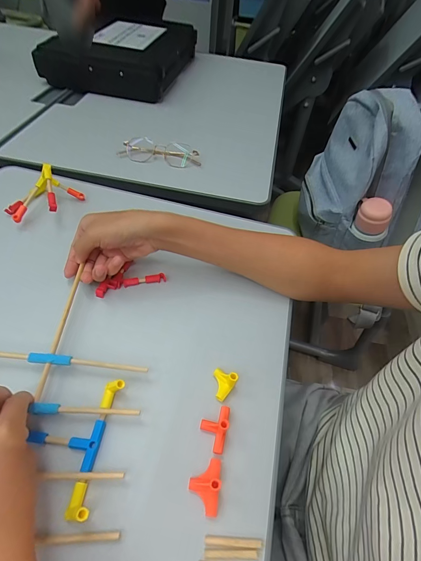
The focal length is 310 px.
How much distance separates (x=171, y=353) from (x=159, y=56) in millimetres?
862

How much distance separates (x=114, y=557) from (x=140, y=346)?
179 millimetres

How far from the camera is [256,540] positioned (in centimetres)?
25.3

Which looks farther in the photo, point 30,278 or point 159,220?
point 30,278

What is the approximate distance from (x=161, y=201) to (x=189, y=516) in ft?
1.388

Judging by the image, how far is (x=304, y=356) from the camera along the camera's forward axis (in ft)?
3.552

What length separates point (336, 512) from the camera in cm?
32.5

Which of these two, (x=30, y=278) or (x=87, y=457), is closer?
(x=87, y=457)

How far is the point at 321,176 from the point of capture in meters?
0.818

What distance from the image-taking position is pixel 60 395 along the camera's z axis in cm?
31.5

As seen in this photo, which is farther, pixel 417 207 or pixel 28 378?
pixel 417 207

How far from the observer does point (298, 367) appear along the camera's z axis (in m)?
1.073

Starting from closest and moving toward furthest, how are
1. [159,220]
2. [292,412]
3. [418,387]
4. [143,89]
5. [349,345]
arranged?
[418,387] < [159,220] < [292,412] < [143,89] < [349,345]

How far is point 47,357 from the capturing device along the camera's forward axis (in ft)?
1.030

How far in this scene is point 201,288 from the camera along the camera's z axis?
0.409 m

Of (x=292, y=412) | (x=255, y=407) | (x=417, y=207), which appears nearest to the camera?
(x=255, y=407)

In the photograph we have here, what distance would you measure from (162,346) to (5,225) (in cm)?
30.7

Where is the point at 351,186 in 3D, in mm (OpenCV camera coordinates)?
(311, -207, 675)

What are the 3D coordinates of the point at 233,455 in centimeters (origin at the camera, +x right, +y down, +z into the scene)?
(2.2, 16.4, 28.9)

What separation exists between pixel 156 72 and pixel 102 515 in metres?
0.860

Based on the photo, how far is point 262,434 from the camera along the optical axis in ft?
1.004

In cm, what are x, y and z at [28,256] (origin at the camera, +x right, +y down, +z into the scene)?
(-24.9, -3.3, 42.2)

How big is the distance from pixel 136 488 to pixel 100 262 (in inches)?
9.96
